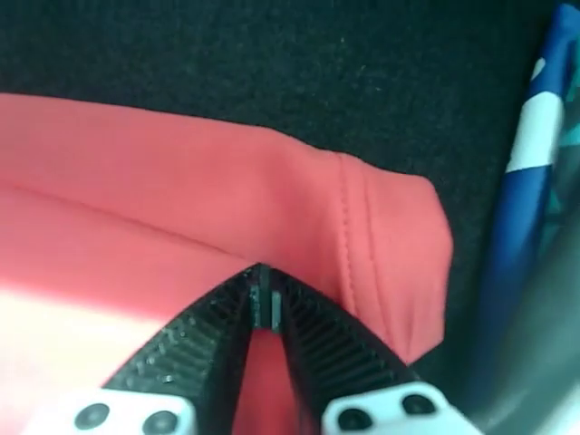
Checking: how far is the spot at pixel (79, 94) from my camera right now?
12.8 centimeters.
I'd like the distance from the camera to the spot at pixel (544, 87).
12.2 centimeters.
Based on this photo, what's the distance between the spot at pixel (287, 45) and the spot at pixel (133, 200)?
6.8 centimeters.
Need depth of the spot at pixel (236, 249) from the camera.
13.0 centimeters.
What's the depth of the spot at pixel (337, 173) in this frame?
12.6 centimeters.
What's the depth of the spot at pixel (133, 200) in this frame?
12.7 centimeters.
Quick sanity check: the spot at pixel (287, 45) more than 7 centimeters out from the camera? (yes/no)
Yes.
